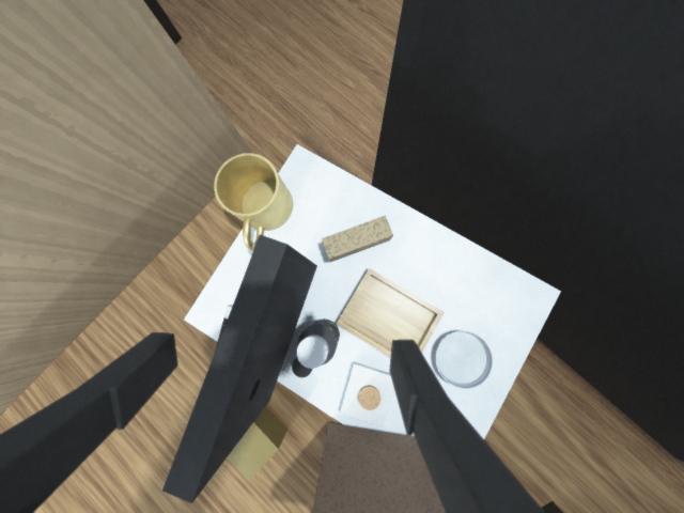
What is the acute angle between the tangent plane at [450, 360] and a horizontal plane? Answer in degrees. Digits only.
0
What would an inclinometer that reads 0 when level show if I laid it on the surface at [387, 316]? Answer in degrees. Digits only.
0
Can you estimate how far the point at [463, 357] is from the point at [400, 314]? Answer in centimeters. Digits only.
10.0
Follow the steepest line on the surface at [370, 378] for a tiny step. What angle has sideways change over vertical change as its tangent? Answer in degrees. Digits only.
90
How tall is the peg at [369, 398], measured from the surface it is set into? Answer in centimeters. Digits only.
0.6
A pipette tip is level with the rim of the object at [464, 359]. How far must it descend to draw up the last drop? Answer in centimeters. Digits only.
1.1
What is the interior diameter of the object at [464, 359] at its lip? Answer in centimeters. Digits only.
7.1
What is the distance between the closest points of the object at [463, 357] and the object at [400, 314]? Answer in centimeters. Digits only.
1.4
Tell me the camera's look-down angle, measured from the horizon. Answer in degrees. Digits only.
83
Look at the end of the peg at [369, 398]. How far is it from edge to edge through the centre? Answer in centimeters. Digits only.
2.9
